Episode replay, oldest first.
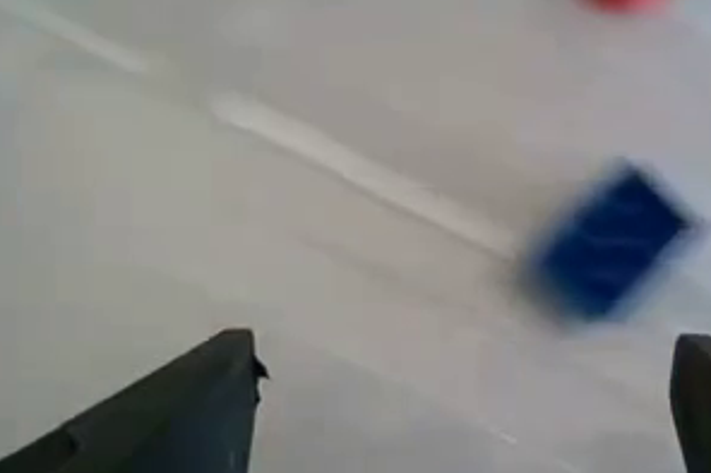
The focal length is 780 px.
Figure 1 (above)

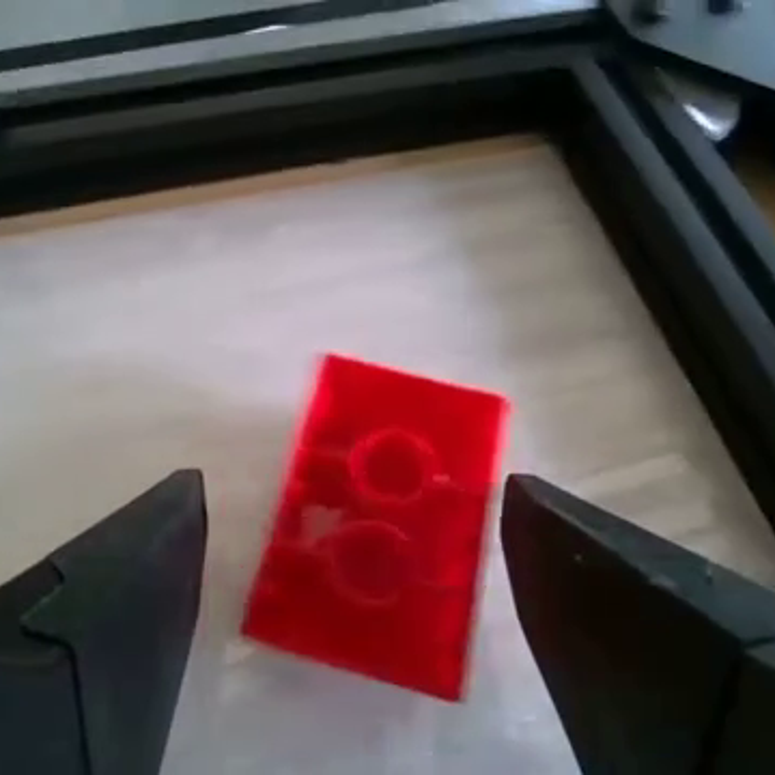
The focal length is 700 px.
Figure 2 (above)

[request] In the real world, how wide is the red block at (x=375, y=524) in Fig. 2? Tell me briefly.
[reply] Maybe 34 millimeters.
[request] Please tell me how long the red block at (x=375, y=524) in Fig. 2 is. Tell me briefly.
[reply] About 52 millimeters.
